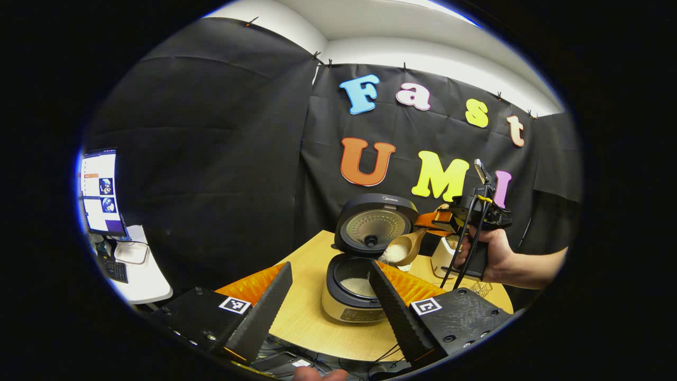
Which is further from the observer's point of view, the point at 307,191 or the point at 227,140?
the point at 307,191

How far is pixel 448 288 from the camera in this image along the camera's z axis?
1.567 ft

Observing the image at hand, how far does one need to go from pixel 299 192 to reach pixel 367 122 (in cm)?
64.5

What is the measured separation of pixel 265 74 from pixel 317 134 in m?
0.519

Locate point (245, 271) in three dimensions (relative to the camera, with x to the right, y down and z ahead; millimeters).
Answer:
(-535, 531, 777)

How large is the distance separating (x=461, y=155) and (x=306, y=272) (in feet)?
3.531

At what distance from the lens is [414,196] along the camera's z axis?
2.957 feet

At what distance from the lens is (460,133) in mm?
778

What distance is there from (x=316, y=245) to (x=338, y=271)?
13.56 inches

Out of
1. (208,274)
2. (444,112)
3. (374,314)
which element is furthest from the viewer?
(444,112)

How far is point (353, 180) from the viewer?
96.8cm

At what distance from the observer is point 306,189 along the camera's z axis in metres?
1.036

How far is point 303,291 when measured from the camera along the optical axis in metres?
0.429

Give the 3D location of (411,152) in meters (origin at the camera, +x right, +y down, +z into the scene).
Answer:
(0.428, -0.260, 0.888)

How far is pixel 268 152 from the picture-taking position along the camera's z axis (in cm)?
79.2

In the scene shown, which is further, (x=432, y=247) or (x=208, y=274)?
(x=432, y=247)

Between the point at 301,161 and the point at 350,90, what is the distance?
0.620 m

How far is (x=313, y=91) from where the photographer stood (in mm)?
935

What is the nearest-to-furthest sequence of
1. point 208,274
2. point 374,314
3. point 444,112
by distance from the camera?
point 374,314
point 208,274
point 444,112

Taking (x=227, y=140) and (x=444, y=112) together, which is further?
(x=444, y=112)

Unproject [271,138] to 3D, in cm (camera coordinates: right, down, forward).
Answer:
(-33.8, -30.8, 78.4)

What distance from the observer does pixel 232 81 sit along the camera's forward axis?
468 mm

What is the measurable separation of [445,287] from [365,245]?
0.466 m
